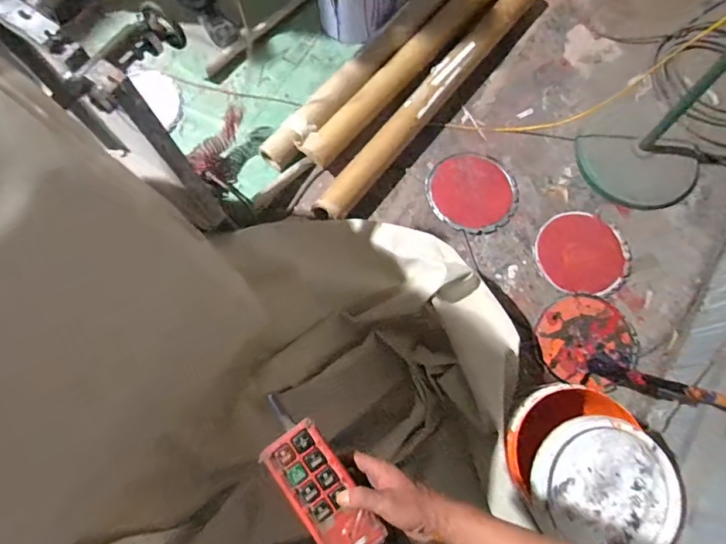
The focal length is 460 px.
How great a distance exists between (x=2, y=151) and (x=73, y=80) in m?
0.480

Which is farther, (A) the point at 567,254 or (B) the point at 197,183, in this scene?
(A) the point at 567,254

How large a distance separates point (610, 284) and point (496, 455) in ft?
2.697

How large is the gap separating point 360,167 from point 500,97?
2.347ft

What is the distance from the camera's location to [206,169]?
1.521 m

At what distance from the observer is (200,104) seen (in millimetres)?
1758

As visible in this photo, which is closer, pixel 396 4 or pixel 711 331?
pixel 711 331

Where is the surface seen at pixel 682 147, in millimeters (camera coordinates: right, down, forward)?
(1266, -492, 1837)

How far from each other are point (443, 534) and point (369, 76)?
1444mm

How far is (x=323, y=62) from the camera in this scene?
1809 mm

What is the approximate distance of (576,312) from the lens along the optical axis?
1.528m

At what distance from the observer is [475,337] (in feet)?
4.044

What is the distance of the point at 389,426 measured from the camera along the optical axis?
1356 millimetres

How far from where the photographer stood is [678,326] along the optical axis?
1580 millimetres

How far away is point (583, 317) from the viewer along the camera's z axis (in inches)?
59.96

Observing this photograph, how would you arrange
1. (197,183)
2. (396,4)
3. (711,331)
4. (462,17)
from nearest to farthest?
(197,183) < (711,331) < (462,17) < (396,4)

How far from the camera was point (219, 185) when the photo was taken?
1.553m

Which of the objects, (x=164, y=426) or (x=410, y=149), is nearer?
(x=164, y=426)

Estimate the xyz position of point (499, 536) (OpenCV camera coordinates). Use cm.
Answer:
(14.4, 28.0, 49.1)

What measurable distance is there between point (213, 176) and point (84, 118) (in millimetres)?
408

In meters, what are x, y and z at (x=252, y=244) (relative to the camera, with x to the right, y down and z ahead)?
(-0.312, -0.077, 1.311)

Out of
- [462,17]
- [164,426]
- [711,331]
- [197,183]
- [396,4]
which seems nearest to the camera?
[197,183]

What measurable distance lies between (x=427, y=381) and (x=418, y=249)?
0.385 m
